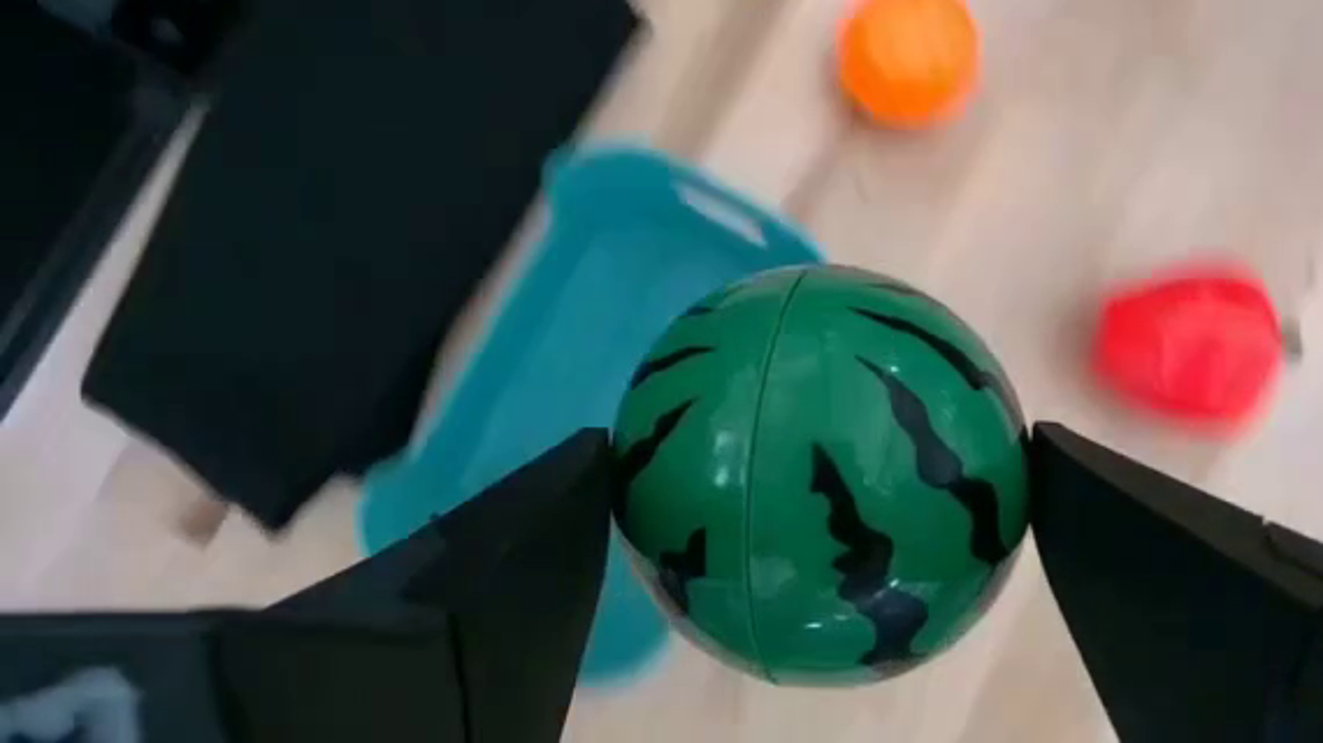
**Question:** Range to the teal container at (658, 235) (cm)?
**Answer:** 28.3 cm

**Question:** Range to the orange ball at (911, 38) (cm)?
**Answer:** 26.2 cm

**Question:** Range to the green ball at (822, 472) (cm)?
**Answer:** 8.8 cm

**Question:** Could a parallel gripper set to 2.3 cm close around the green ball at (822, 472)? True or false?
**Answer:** false

